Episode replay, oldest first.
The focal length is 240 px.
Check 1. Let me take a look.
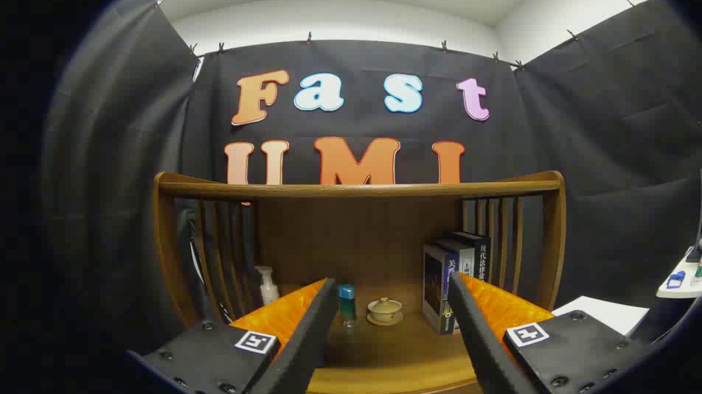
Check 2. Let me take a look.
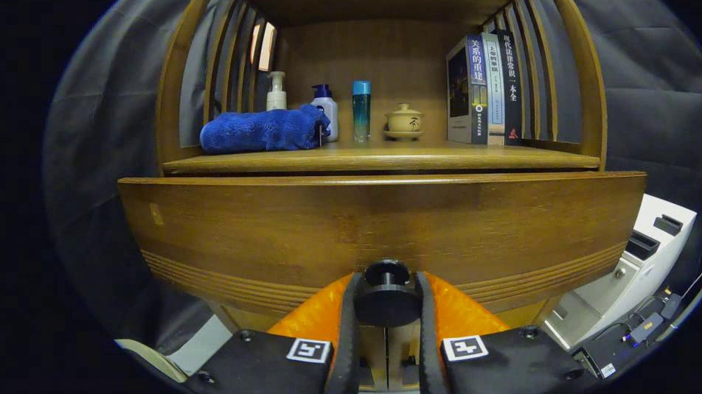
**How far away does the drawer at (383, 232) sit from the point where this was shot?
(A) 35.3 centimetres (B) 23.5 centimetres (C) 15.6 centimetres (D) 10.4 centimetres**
(C) 15.6 centimetres

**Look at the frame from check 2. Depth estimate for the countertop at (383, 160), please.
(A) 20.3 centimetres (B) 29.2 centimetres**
(A) 20.3 centimetres

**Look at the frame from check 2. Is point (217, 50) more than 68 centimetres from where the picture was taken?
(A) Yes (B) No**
(B) No

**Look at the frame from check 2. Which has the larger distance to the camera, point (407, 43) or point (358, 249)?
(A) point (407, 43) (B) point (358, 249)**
(A) point (407, 43)

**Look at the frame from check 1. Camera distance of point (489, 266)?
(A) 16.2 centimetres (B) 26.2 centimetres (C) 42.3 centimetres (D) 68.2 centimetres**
(C) 42.3 centimetres

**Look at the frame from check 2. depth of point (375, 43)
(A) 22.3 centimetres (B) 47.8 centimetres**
(B) 47.8 centimetres

